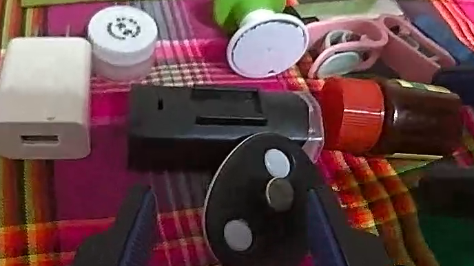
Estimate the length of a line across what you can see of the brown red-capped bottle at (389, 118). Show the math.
True size ≈ 2.9 cm
Edge pixels: (388, 155), (391, 79)
Size in pixels = √((391 - 388)² + (155 - 79)²) = 76 px
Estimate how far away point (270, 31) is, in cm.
16.1
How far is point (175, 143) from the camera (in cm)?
13.1
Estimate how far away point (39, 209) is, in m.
0.121
